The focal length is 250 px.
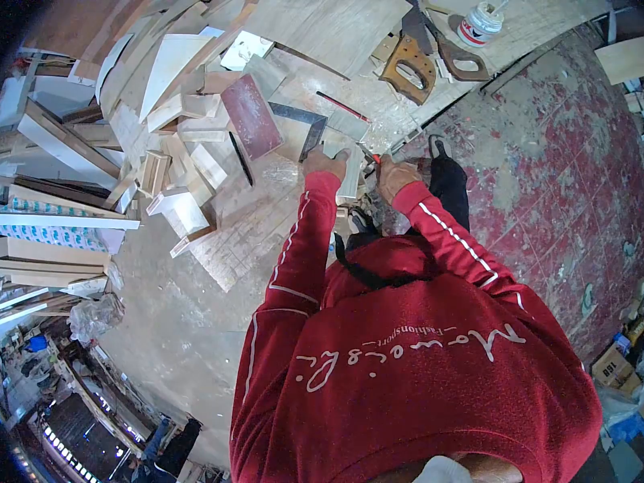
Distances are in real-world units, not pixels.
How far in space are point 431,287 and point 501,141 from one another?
1122mm

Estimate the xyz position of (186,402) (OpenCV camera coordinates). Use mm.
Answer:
(-1633, 1836, 2119)

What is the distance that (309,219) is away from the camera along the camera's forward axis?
39.5 centimetres

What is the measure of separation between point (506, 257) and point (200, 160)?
1433mm

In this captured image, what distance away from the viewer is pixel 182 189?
0.594 meters

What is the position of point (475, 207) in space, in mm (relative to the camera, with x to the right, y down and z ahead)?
(756, -178, 1055)

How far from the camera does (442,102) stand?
445 mm

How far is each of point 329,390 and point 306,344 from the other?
0.265ft

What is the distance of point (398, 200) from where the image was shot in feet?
1.320

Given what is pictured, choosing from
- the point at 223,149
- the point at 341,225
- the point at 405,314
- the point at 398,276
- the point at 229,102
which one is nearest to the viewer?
the point at 405,314

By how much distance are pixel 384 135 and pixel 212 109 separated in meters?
0.433

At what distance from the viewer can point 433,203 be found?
38.0 cm

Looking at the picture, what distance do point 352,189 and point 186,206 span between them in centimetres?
44.5

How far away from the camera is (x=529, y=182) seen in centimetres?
94.6

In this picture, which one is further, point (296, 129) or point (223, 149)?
point (223, 149)

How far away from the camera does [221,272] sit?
0.650 metres

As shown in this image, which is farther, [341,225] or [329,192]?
[341,225]

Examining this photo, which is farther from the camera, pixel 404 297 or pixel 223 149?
pixel 223 149

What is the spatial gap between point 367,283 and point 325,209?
138mm

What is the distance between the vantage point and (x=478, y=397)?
0.441ft

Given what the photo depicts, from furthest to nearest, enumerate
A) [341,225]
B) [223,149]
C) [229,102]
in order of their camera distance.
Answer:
[341,225] > [223,149] > [229,102]

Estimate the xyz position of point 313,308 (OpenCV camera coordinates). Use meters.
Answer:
(-0.014, 0.097, 0.351)

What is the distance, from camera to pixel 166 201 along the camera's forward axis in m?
0.608
